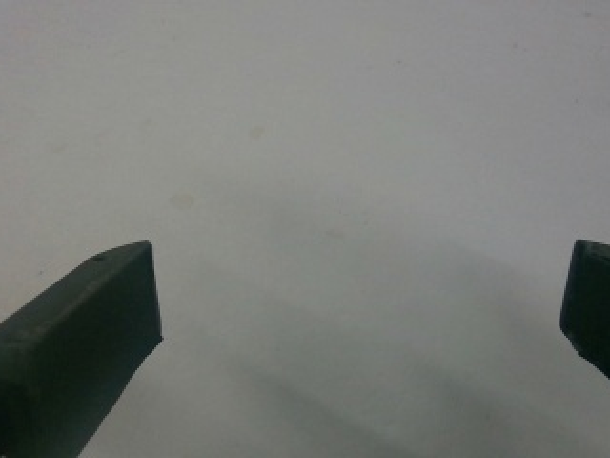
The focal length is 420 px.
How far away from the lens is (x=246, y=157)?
0.551 ft

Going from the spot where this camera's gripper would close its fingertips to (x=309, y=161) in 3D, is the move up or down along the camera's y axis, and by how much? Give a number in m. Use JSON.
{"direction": "up", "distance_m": 0.034}

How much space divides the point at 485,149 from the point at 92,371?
6.23 inches

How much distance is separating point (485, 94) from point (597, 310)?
13.3 centimetres

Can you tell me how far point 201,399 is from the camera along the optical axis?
11.9 cm

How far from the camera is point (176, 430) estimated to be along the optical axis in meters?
0.12

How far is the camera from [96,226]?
0.15 metres

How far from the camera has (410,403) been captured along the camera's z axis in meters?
0.12

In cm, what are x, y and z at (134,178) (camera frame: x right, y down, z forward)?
(-6.6, -2.0, 16.4)

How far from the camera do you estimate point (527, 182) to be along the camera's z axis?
15.9 centimetres

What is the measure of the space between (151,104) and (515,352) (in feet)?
0.57

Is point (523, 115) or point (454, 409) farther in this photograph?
point (523, 115)

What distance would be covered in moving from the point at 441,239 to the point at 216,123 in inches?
4.13

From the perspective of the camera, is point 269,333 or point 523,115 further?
point 523,115

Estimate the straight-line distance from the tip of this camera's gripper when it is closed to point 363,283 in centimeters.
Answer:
2.9

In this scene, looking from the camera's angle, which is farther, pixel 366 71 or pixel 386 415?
pixel 366 71

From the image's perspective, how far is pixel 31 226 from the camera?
0.15 metres

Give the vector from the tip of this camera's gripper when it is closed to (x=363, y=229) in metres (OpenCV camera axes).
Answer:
(0.008, -0.006, 0.037)

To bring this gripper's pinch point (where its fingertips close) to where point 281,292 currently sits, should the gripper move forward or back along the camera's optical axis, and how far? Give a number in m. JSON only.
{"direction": "forward", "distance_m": 0.024}

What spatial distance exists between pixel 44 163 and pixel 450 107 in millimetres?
172

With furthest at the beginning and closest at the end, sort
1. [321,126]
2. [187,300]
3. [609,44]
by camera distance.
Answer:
[609,44], [321,126], [187,300]

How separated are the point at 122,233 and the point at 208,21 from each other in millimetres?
135

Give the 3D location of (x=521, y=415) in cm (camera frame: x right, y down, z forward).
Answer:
(6.1, 5.3, 11.4)

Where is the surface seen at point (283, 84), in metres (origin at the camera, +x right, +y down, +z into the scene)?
(-0.010, -0.067, 0.192)

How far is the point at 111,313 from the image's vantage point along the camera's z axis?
7.1 centimetres

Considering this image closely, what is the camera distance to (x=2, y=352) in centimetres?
5.4

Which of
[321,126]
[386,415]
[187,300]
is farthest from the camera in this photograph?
[321,126]
